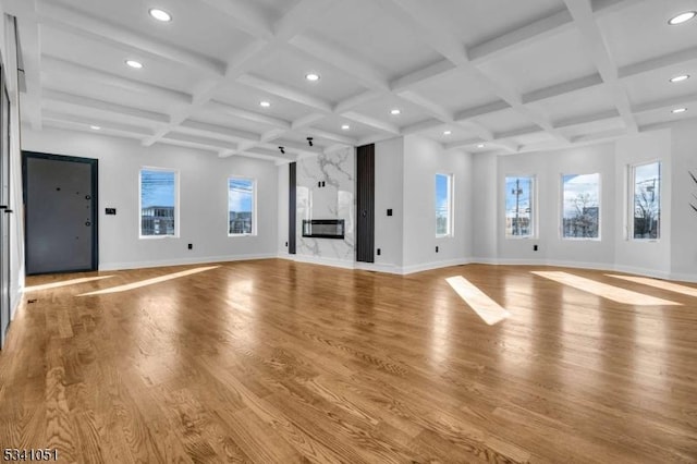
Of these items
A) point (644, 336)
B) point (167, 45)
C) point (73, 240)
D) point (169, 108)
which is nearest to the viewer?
point (644, 336)

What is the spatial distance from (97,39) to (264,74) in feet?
5.18

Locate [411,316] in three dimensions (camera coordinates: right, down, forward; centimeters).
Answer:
(63, 85, 338)

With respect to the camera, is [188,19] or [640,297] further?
[640,297]

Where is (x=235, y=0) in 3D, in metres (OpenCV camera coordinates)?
(-0.90, -1.85, 2.69)

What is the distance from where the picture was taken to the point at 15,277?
3561 millimetres

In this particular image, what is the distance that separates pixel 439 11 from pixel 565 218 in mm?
6382

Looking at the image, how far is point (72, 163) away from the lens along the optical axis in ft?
20.4

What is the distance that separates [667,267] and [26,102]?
10.1 meters

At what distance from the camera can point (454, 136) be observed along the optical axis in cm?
671

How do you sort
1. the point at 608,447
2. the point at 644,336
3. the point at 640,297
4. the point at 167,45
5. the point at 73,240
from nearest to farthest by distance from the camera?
the point at 608,447 → the point at 644,336 → the point at 167,45 → the point at 640,297 → the point at 73,240

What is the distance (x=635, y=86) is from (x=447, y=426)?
5.06 meters

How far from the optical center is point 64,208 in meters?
6.14

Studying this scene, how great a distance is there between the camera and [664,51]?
3438 mm

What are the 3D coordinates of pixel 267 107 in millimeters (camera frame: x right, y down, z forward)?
(-1221, -1877, 5074)

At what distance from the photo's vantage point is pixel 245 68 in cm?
353

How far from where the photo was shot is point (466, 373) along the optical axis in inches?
81.1

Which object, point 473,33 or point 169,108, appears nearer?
point 473,33

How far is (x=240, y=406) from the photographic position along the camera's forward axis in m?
1.66

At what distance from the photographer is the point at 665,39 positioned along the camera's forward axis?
3.22 meters

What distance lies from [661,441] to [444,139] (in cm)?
626

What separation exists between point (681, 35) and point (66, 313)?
6.55m

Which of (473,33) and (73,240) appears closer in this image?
(473,33)
